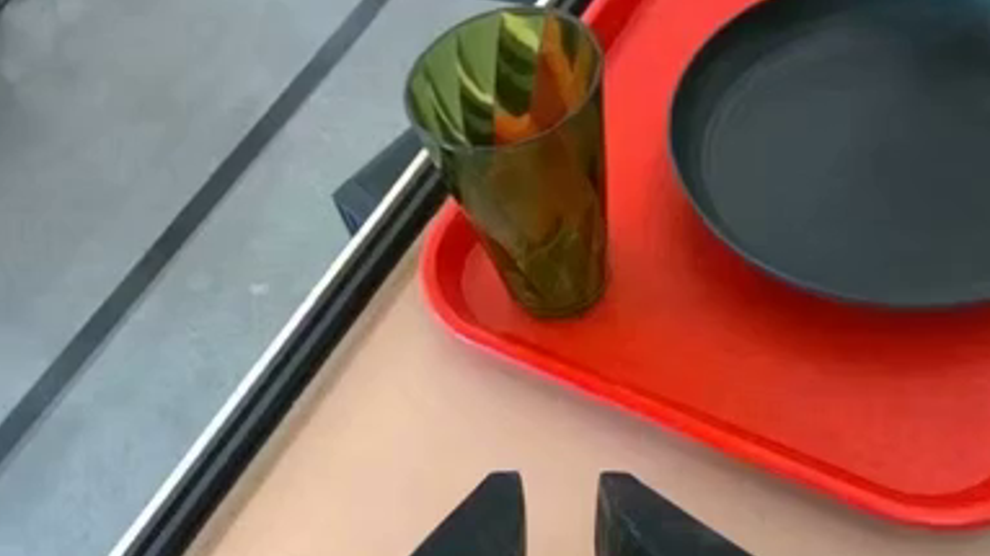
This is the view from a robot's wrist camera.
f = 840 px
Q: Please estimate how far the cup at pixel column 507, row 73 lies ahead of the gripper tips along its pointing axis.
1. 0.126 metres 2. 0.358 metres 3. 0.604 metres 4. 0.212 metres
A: 2. 0.358 metres
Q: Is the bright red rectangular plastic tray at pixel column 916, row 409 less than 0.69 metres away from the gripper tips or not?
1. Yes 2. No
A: 1. Yes
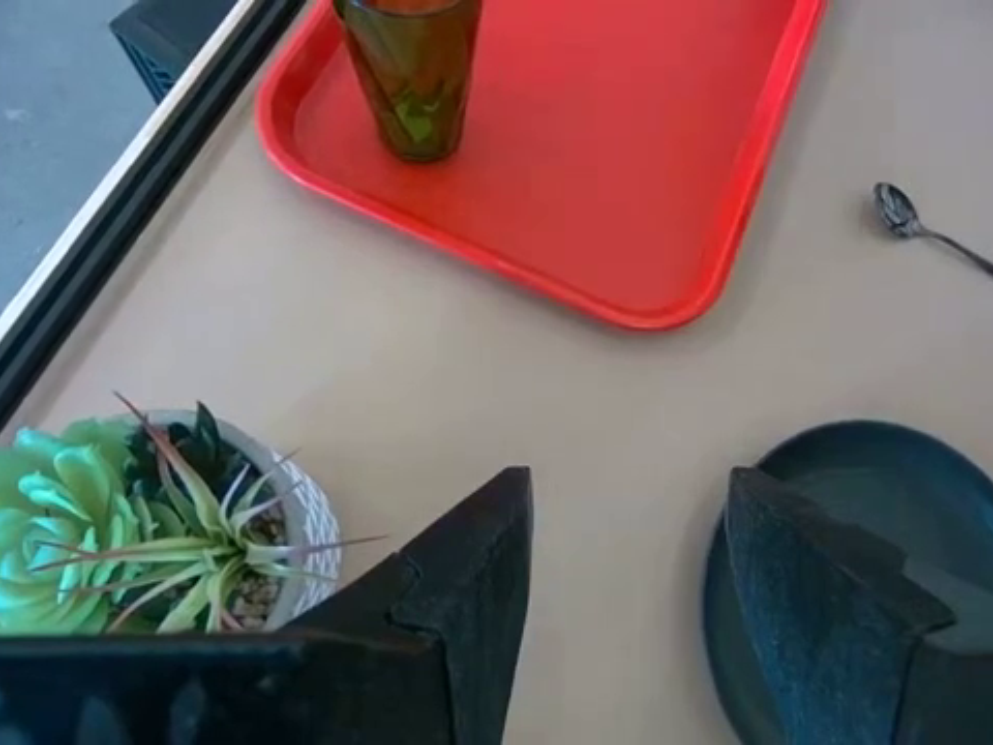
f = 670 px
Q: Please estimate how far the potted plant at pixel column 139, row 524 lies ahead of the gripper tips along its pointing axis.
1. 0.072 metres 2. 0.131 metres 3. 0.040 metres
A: 2. 0.131 metres
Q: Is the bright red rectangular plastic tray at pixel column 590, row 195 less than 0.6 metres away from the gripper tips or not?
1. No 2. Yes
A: 2. Yes
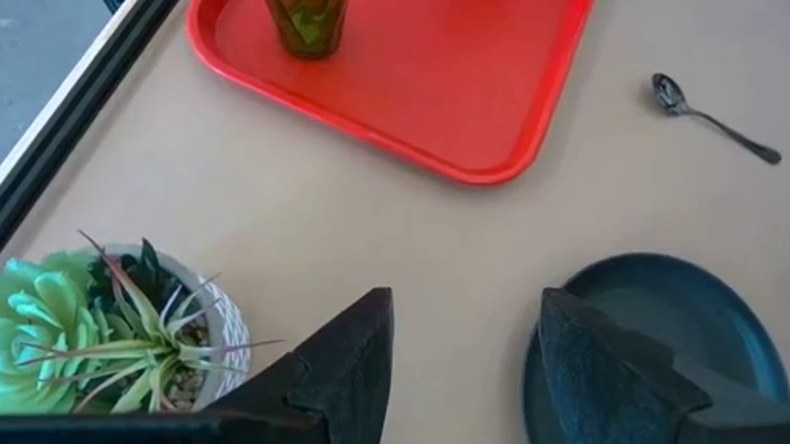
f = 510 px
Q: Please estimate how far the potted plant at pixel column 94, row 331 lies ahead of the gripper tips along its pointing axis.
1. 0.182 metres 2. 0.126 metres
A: 2. 0.126 metres
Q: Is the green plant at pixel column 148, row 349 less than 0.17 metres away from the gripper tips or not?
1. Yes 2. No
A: 2. No
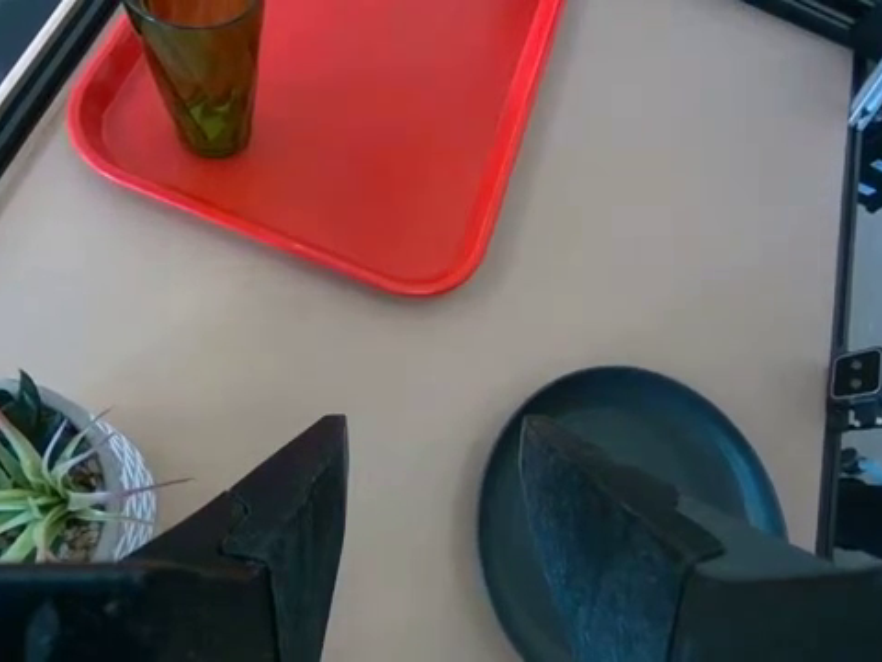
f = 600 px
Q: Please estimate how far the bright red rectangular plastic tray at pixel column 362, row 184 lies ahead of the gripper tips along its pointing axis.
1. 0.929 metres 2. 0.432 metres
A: 2. 0.432 metres
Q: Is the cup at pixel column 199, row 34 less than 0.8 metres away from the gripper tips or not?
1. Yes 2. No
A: 1. Yes
